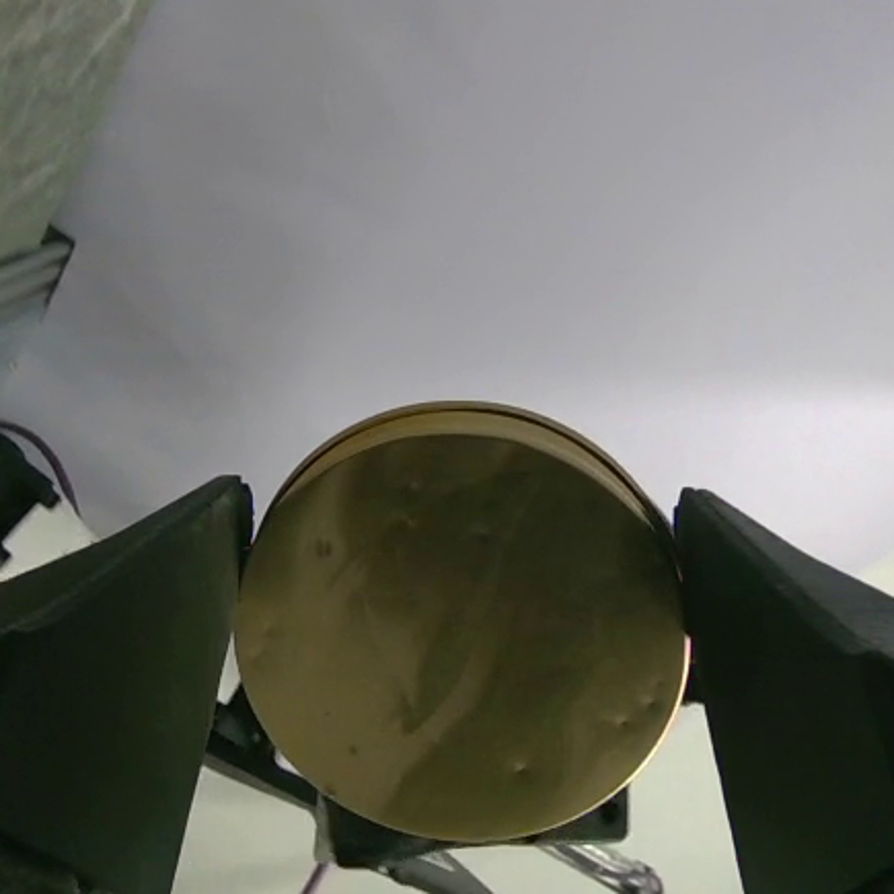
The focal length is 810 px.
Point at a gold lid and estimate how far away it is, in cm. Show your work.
Pixel: (463, 648)
Edges: (237, 622), (681, 622)
Span in the image = 681 - 237 = 444 px
Real span ≈ 7.6 cm
Distance from the camera = focal length * real span / span in the image = 810 * 7.6 / 444 = 13.9 cm
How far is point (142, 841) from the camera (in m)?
0.104
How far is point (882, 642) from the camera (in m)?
0.078
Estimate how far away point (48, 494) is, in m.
0.507
